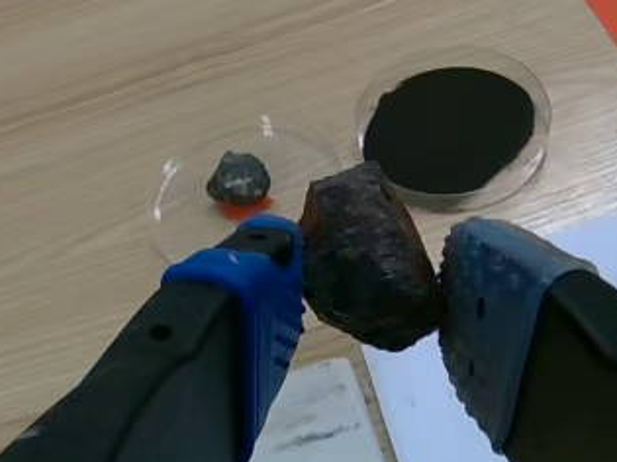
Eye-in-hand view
### What's the camera's distance to the spot at [181, 145]?
Options: 63 cm | 39 cm
39 cm

### Depth to the small grey-dark stone at pixel [241, 179], please.
Options: 59 cm | 34 cm
34 cm

### Does the gap between the lens and the spot at [128, 259] exceed 10 cm?
Options: No | Yes
Yes

### How far from the camera would you say the spot at [200, 183] is?
Options: 130 cm | 37 cm | 69 cm
37 cm

